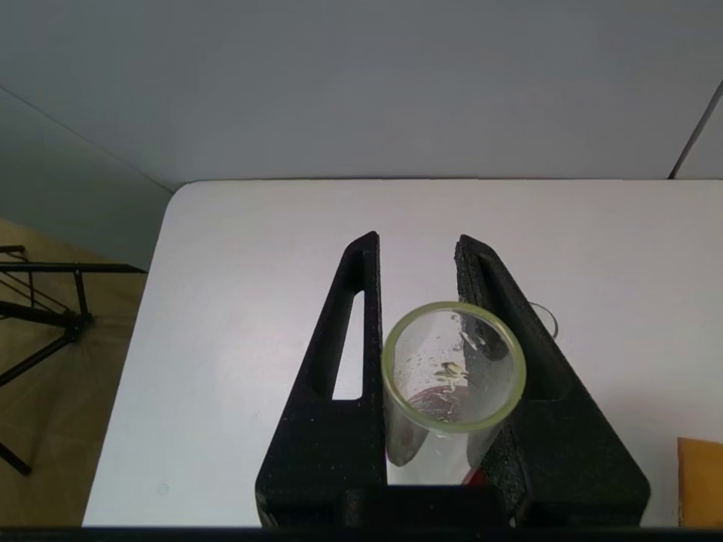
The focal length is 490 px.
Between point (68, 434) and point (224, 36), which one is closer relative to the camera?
point (224, 36)

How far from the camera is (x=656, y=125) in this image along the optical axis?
25.4cm

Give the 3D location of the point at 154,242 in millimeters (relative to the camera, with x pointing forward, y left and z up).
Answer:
(712, 299, 41)

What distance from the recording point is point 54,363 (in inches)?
58.06

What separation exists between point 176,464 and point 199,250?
16.7 cm

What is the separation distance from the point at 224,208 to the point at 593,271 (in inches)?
11.54

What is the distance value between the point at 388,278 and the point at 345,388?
0.083m

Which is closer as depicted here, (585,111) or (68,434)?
(585,111)

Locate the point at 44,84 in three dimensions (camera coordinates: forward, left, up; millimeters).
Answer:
(306, 197, 116)

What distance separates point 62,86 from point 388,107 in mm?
204

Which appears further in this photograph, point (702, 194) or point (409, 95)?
point (702, 194)

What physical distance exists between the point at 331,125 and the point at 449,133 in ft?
0.242

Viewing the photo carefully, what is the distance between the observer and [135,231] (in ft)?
2.175

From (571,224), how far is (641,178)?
5.3 centimetres

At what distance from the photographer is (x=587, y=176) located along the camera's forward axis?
320 millimetres

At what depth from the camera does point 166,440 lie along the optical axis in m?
0.369

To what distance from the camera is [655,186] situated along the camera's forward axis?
12.16 inches

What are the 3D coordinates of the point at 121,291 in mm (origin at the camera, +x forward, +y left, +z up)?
(1481, 721, -62)

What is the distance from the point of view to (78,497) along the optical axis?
4.271ft

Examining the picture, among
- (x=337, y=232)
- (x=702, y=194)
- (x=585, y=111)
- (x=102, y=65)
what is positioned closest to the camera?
(x=585, y=111)

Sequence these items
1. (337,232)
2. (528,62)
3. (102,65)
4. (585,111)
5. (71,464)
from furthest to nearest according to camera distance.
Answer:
(71,464)
(337,232)
(102,65)
(585,111)
(528,62)

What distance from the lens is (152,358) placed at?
0.394 m

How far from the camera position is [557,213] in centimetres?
32.5
